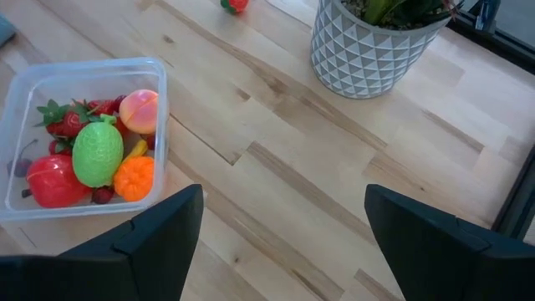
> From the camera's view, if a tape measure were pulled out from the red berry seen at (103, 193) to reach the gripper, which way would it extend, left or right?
right
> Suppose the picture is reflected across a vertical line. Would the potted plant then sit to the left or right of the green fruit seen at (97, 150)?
left
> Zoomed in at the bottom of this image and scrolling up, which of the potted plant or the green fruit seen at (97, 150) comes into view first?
the green fruit
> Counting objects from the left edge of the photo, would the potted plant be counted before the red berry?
no
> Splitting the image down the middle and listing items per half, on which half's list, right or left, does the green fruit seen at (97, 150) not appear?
right
